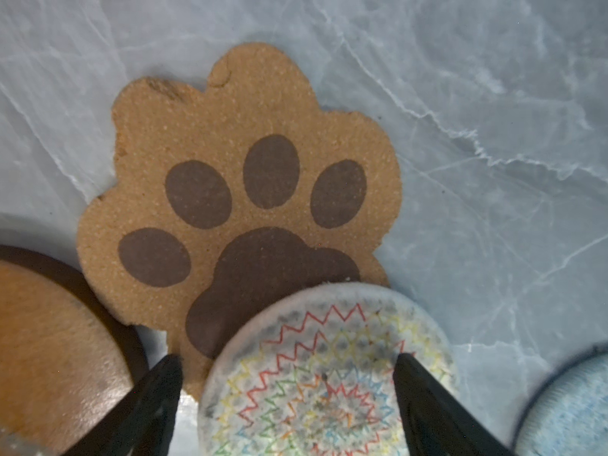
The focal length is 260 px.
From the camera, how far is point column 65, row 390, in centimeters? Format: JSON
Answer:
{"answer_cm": 9}
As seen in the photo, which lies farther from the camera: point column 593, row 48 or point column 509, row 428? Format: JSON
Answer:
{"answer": "point column 509, row 428"}
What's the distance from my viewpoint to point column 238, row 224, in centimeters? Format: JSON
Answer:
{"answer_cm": 9}
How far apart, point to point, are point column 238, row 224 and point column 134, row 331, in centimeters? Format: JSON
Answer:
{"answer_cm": 6}
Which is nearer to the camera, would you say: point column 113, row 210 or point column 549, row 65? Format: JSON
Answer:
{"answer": "point column 113, row 210"}
